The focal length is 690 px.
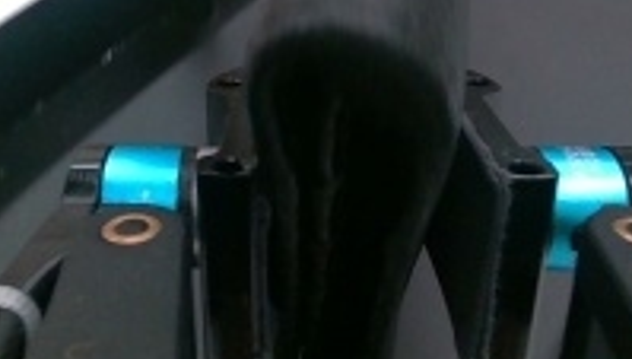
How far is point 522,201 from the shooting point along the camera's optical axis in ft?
0.26

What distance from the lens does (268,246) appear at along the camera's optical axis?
8.6 cm

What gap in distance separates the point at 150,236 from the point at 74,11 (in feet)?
0.43

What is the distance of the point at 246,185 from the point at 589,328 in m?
0.04

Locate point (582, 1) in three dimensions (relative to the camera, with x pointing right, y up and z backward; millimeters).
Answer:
(83, 56, -214)

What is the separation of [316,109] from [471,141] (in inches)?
0.90

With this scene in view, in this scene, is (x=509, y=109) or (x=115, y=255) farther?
(x=509, y=109)

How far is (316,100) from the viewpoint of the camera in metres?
0.07

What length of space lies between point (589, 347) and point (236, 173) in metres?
0.04

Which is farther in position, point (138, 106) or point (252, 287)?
point (138, 106)

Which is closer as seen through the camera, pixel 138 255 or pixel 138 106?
pixel 138 255

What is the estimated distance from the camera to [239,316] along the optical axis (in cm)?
8.6

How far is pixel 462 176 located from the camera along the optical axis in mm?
88

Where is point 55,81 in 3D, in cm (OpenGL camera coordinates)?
(-7.2, 2.7, -18.6)

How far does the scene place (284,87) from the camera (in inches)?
2.90

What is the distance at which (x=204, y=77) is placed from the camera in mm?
197

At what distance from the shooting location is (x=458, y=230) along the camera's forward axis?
0.290 feet

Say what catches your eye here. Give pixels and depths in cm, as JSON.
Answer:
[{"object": "folded black wallet", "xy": [376, 55], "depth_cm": 7.0}]
